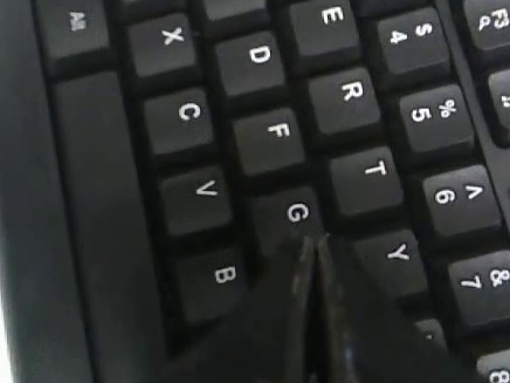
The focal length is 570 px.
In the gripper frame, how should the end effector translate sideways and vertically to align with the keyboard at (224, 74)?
2.1 cm left; 4.3 cm up
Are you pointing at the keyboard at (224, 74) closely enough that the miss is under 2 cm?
No
